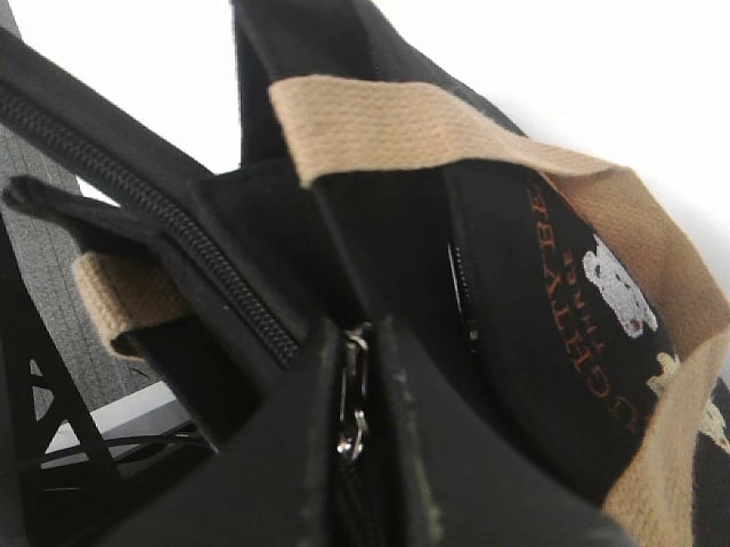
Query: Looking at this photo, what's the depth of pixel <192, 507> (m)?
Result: 0.061 m
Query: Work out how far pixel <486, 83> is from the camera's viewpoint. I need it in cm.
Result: 30.8 cm
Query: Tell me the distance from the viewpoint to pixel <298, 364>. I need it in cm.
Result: 9.8 cm
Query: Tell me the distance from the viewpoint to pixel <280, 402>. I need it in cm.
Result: 8.6 cm
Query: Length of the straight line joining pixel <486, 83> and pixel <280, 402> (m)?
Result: 0.263 m
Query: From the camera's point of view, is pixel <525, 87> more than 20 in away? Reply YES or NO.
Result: NO
